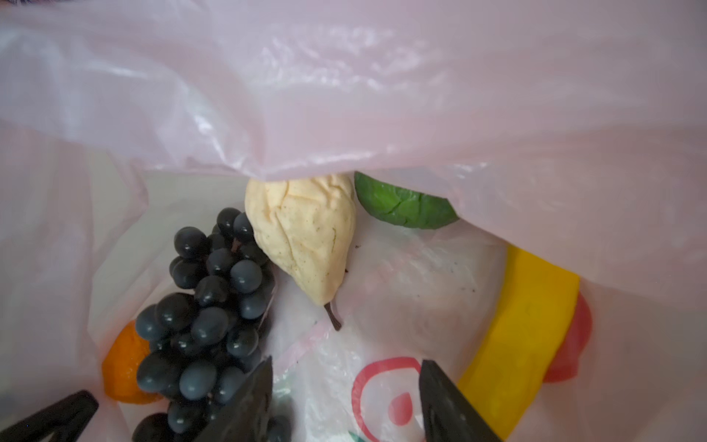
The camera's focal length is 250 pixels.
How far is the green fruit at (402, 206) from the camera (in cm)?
13.7
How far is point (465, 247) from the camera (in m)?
0.153
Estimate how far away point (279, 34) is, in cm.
5.1
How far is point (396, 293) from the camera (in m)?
0.159
